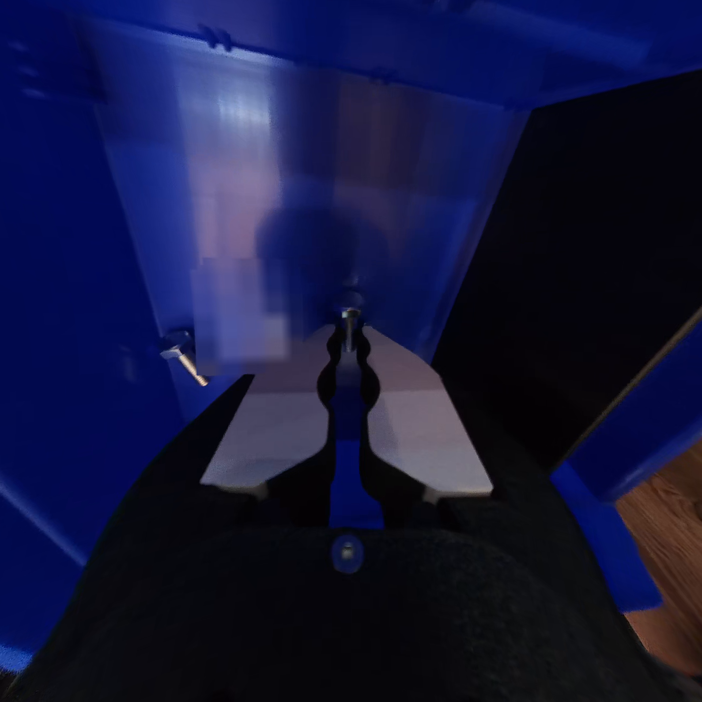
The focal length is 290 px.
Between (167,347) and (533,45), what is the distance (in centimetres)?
14.7

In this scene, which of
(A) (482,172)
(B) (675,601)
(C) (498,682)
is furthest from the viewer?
(B) (675,601)

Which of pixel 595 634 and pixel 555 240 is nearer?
pixel 595 634

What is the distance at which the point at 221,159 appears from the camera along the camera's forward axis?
100 mm

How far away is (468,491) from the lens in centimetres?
6.3

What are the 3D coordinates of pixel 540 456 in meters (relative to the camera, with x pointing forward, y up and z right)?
(0.082, -0.029, 0.052)

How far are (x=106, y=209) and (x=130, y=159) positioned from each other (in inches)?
0.71

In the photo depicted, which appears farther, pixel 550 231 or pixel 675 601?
pixel 675 601

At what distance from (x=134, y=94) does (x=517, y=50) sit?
10.3cm

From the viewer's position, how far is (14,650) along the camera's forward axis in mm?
81

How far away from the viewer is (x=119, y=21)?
77 mm

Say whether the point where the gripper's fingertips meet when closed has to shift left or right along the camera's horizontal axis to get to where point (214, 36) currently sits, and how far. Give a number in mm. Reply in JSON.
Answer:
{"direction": "left", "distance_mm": 36}

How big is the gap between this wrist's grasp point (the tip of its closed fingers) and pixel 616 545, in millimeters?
209

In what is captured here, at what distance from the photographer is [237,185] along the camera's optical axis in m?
0.10

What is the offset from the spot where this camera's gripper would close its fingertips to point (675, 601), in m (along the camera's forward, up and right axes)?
(0.192, -0.296, 0.371)

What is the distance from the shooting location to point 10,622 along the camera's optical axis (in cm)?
7.9

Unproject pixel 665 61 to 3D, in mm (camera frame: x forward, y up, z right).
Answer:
(55, 54, 59)

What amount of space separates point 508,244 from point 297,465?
0.09m

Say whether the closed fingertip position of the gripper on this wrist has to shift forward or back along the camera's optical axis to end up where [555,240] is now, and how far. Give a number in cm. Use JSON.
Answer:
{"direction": "back", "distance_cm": 6.5}

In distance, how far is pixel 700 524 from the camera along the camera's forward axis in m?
0.33

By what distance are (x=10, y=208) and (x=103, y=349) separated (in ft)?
0.16

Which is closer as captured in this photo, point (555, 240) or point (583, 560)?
point (583, 560)

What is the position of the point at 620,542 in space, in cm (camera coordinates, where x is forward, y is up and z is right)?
(18.1, -11.7, 16.5)

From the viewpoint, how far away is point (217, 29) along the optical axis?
74mm

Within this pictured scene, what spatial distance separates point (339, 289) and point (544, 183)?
0.264 feet

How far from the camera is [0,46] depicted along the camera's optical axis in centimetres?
6.3

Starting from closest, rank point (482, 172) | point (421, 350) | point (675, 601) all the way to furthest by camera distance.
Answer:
point (482, 172) < point (421, 350) < point (675, 601)
